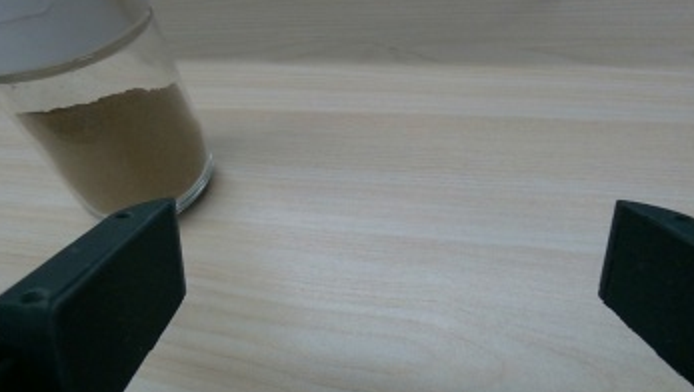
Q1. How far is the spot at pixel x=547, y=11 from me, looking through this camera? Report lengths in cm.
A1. 25.3

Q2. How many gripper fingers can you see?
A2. There are two gripper fingers in view.

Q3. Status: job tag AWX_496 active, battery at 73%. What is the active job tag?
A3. The active job tag is AWX_496.

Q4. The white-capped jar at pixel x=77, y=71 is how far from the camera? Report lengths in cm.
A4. 11.6

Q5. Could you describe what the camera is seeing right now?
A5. A clear container with a pale lid, partly filled with a brown powdery substance, stands at the upper left on a light wood-grain surface. Two dark gripper fingers reach in from the lower left and right edges. The surface between them is empty.

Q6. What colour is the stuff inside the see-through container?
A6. Brown

